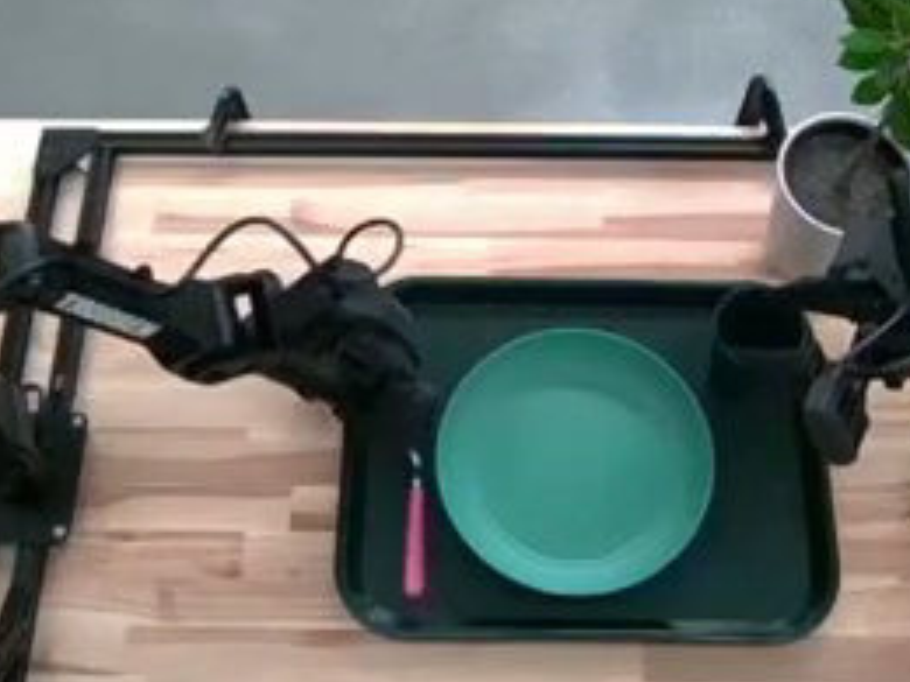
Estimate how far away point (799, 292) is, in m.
0.773
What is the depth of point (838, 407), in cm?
65.9
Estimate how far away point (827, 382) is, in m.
0.668
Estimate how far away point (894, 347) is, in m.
0.686
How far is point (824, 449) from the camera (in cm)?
68.2
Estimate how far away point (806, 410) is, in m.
0.665
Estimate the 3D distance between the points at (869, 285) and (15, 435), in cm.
66.6
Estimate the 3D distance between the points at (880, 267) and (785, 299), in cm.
13.6
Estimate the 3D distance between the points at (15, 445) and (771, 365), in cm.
60.1
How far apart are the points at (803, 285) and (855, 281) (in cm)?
11.8
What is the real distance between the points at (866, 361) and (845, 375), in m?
0.037
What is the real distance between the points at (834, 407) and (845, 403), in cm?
0.8
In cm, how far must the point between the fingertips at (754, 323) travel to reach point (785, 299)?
3.0
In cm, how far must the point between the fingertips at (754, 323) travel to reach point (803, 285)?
4.2
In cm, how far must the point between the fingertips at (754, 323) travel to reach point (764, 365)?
4.2
